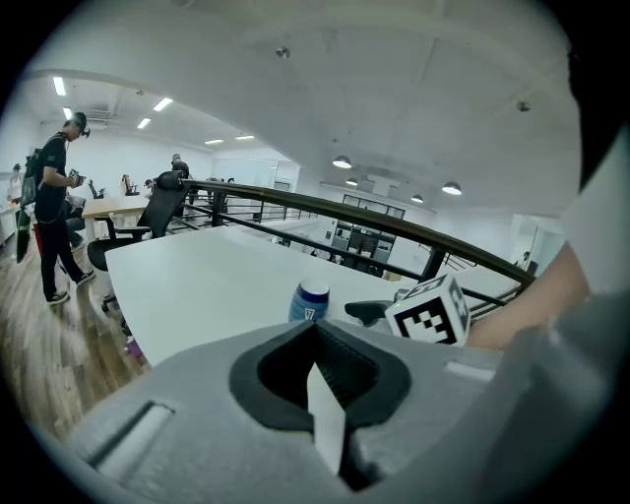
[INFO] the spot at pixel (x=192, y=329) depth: 0.200 metres
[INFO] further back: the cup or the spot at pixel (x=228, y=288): The spot at pixel (x=228, y=288)
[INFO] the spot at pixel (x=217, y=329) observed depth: 0.221 metres
